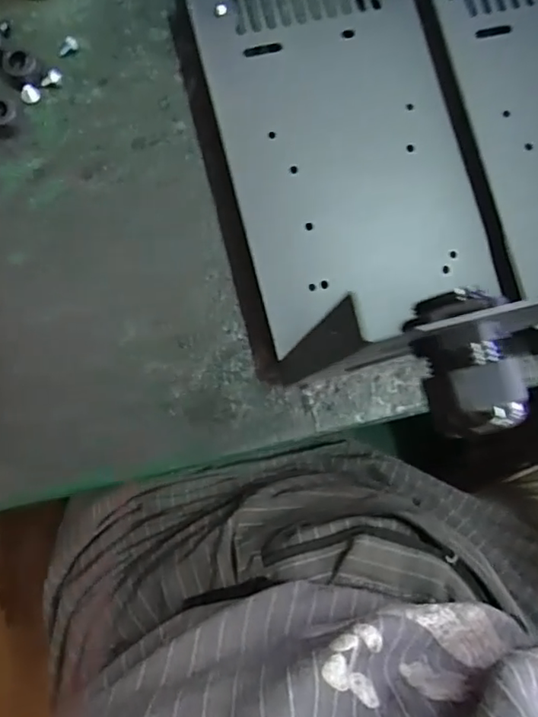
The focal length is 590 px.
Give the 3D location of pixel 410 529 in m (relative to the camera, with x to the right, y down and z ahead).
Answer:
(0.097, 0.117, 0.410)

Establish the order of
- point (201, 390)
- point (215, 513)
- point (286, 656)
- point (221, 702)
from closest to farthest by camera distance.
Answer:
point (221, 702) → point (286, 656) → point (201, 390) → point (215, 513)

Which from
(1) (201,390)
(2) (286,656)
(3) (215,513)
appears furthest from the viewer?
(3) (215,513)

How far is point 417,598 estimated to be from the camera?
38.3 centimetres

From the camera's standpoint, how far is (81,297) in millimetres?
354

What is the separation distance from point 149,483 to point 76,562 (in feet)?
0.28

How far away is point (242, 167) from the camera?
1.148 ft

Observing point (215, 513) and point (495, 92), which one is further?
point (215, 513)

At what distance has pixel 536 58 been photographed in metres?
0.39

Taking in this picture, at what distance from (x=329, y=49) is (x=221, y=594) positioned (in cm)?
35.7

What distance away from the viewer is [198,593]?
15.66 inches

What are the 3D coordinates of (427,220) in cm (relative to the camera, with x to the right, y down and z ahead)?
(9.8, -8.6, 36.5)

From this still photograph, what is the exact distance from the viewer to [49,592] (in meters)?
0.48

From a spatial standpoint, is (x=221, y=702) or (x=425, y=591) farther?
(x=425, y=591)

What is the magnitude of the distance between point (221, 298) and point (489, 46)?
0.24 metres

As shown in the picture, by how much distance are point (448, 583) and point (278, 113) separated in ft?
1.04

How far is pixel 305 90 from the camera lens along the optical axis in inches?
14.59

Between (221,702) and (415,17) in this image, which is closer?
(221,702)

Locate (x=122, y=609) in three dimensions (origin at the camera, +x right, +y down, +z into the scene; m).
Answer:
(-0.102, 0.174, 0.419)

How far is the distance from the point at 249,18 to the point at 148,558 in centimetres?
37.5

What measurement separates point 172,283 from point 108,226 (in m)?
0.05

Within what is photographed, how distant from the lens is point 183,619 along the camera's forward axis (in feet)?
1.12

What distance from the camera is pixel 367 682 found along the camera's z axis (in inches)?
10.17
